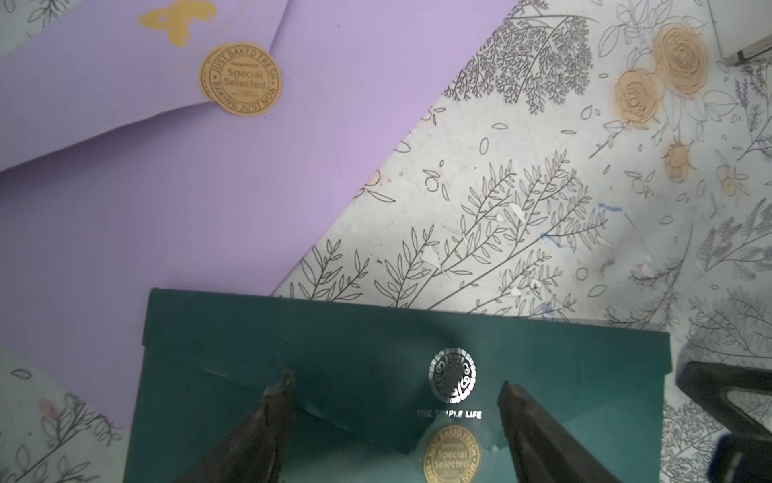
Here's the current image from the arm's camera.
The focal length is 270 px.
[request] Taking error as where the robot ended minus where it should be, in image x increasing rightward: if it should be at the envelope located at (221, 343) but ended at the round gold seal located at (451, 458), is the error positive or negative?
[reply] positive
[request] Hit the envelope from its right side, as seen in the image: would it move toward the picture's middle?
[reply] no
